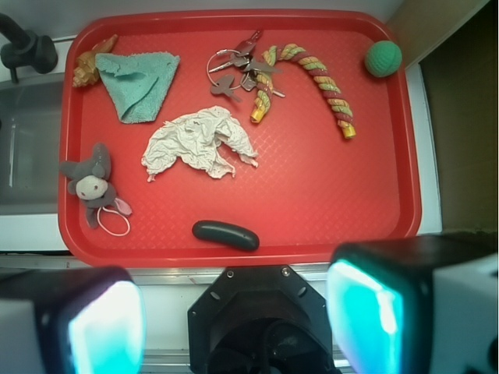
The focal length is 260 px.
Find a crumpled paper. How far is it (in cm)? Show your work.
Position in the image: (198, 142)
Opposite edges: (144, 165), (246, 134)
Size in pixels = √((246 - 144)² + (165 - 134)²) = 107 px
Physical size ≈ 11.9 cm
Distance = focal length · physical size / size in pixels = 260 · 11.9 / 107 = 28.9 cm
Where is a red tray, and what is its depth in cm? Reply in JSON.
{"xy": [406, 157], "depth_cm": 29.6}
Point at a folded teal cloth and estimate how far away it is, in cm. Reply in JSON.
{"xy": [141, 83], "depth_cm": 29.8}
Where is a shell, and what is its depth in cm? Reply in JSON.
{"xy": [86, 69], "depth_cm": 28.8}
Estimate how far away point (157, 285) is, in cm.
28.7
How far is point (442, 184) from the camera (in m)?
0.302
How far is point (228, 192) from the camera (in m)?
0.297
